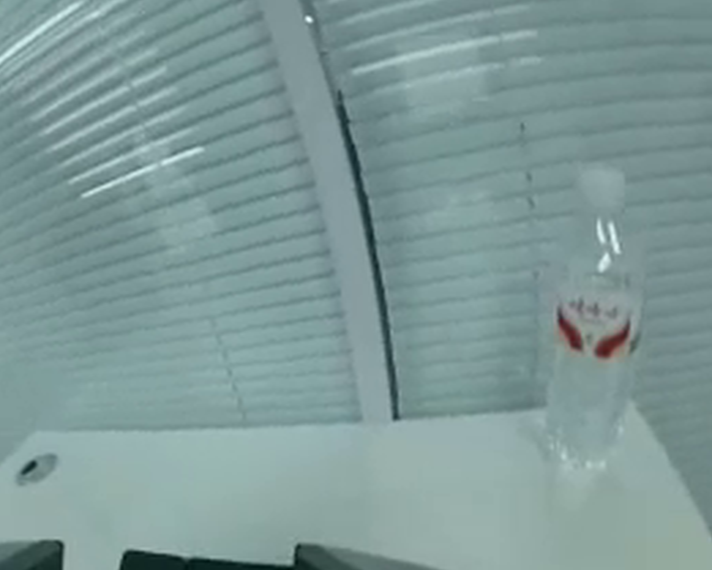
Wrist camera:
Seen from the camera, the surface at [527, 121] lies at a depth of 39.4 centimeters.
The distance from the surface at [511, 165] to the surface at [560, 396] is 20.9 centimeters.
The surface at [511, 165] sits 40.8 centimeters from the camera.
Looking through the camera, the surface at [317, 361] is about 48.4 centimeters away.
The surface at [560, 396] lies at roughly 37.0 centimeters from the camera.
